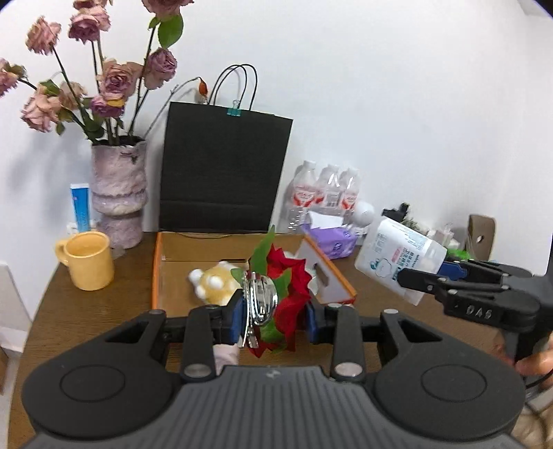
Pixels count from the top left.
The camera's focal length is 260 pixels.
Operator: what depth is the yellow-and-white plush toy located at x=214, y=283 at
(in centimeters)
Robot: 37.9 centimeters
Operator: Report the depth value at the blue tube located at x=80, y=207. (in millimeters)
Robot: 456 millimeters
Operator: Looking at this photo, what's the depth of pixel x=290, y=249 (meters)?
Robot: 0.614 meters
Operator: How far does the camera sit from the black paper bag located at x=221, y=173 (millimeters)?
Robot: 514 millimeters
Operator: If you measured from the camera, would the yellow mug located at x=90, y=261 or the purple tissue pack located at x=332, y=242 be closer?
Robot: the yellow mug
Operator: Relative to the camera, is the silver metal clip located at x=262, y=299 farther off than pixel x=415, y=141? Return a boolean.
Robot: false
